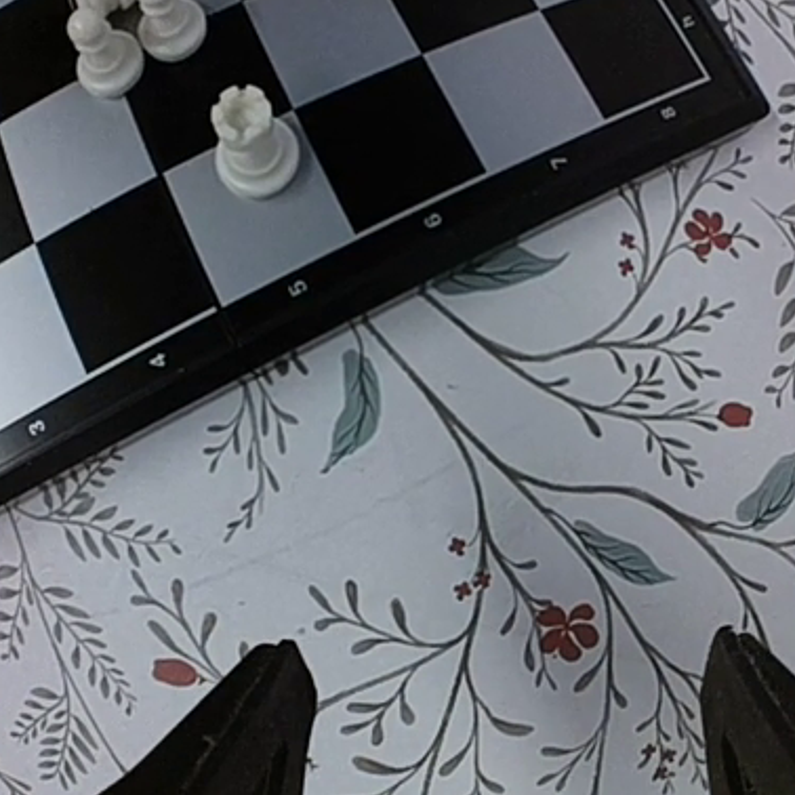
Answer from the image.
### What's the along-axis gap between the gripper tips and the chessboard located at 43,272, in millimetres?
62 mm

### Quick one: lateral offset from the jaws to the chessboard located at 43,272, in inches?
left by 3.8 in

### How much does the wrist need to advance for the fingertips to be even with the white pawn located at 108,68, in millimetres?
81 mm

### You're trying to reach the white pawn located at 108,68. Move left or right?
left

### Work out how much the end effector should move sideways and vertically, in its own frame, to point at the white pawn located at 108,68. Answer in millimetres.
left by 84 mm; up by 78 mm

